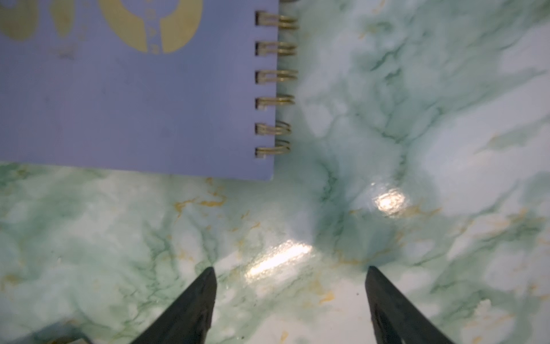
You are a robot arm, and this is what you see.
- vertical distance from gripper axis to the spiral binding at (266, 19) (tool frame) (mm)?
- up 102 mm
- Still short of the spiral binding at (266, 19) after the jaws advance 10 mm straight ahead?
- yes
- How far apart sideways are the gripper tips and the spiral binding at (266, 19), and in what direction (mm)?
- left 8 mm
